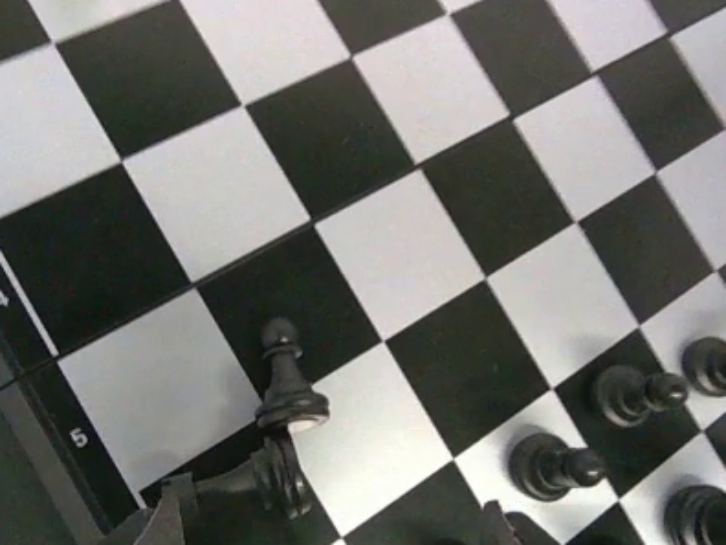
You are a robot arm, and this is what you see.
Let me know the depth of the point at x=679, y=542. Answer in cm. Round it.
Somewhere near 17 cm.

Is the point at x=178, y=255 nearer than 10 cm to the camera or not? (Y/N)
N

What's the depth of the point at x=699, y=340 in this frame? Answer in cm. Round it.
The depth is 19 cm.

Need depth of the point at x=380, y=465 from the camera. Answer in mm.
Estimated at 160 mm.

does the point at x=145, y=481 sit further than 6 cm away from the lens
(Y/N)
Y

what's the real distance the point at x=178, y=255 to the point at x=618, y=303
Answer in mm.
Estimated: 112 mm.

